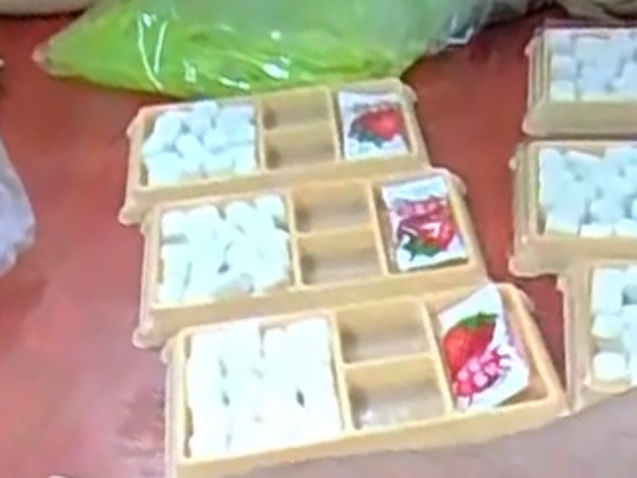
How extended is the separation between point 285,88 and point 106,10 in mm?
119

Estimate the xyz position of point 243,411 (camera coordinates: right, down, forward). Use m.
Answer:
(-0.026, 0.059, 0.390)

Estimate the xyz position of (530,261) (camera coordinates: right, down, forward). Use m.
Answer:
(0.083, 0.009, 0.446)

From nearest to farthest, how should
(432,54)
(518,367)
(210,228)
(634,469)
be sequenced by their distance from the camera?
(634,469) < (518,367) < (210,228) < (432,54)

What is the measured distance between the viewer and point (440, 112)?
0.527m

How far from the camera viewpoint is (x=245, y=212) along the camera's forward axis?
1.565ft

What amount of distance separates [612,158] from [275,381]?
18.0 cm

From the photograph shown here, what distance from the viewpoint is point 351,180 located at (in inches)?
19.23

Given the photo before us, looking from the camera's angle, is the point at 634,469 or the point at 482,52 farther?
the point at 482,52

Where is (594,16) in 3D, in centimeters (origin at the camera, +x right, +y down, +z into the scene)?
(14.0, -11.3, 58.1)

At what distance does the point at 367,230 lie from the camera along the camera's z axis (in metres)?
0.459

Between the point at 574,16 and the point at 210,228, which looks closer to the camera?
the point at 210,228

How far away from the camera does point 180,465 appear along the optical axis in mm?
371

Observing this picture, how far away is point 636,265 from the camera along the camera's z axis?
0.424 m

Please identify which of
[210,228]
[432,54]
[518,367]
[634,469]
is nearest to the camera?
[634,469]

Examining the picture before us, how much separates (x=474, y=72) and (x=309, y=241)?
0.498ft

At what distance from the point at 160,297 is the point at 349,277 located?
7.4 centimetres

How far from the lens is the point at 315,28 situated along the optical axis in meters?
0.544

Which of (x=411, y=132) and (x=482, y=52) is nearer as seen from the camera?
(x=411, y=132)

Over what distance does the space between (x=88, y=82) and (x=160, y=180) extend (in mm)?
115

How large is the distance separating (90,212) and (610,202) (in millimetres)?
226

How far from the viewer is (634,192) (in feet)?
1.510

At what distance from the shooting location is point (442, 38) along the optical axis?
57.1 cm
